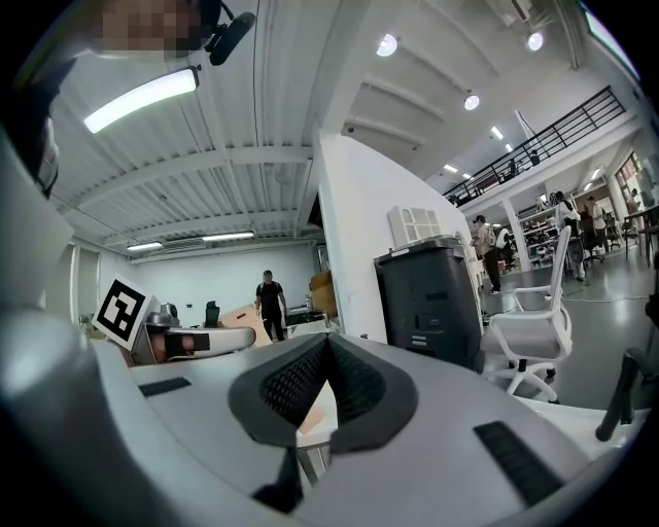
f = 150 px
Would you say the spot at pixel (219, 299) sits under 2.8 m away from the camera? no
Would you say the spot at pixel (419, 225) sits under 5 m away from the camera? yes
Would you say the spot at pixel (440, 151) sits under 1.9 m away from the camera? no
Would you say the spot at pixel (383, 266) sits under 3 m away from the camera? yes
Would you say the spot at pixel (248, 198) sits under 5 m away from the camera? yes
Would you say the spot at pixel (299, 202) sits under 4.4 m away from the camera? yes
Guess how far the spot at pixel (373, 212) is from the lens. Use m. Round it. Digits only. 2.3
